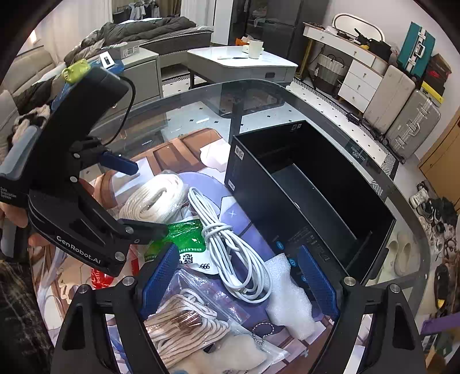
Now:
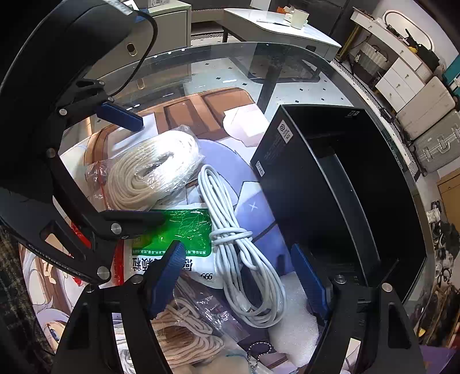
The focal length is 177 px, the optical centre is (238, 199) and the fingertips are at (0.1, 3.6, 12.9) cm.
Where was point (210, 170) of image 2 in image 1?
[196, 191]
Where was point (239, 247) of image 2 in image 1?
[224, 237]
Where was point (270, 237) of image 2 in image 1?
[249, 234]
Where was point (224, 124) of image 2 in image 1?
[201, 158]
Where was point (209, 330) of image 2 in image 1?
[214, 313]
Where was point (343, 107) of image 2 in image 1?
[286, 125]
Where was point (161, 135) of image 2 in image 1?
[155, 176]
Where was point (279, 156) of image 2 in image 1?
[240, 172]
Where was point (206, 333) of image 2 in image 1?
[212, 315]
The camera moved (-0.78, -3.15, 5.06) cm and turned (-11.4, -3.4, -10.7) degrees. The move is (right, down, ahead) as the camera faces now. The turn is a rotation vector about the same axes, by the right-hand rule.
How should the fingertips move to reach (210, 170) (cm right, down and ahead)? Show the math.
Same point in image 1: (196, 191)
Lens distortion: small
Corrected for the turn = (196, 191) rotated by (11.4, 3.4, 10.7) degrees = (211, 148)
Disparity in y = 148 - 170 = -22 px
Pixels from centre = 148 - 199 = -51 px
Depth = (focal length × move down - pixels from centre × move ahead) / disparity = (177 × (-3.15) - (-51) × 5.06) / (-22) = (-557.55 - (-258.06)) / (-22) = -299.49 / (-22) = 13.6 cm
Right of the camera = (x - centre x) × depth / focal length = (210 - 238) × 13.6 / 177 = -2.2 cm
Down from the camera = (y - centre y) × depth / focal length = (170 - 199) × 13.6 / 177 = -2.2 cm
From the fingertips = (right, down, depth) - fingertips = (-2.2, -2.2, 13.6) - (0.1, 3.6, 12.9) = (-2.3, -5.8, 0.7) cm
Between the fingers? no
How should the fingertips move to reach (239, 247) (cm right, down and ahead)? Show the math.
Same point in image 1: (224, 237)
Lens distortion: small
Corrected for the turn = (224, 237) rotated by (11.4, 3.4, 10.7) degrees = (231, 199)
Disparity in y = 199 - 247 = -48 px
Pixels from centre = 199 - 199 = 0 px
Depth = (focal length × move down - pixels from centre × move ahead) / disparity = (177 × (-3.15) - 0 × 5.06) / (-48) = (-557.55 - 0) / (-48) = -557.55 / (-48) = 11.6 cm
Right of the camera ≈ 0.0 cm
Down from the camera ≈ 3.3 cm
From the fingertips = (right, down, depth) - fingertips = (0.0, 3.3, 11.6) - (0.1, 3.6, 12.9) = (-0.1, -0.3, -1.3) cm
Between the fingers? yes
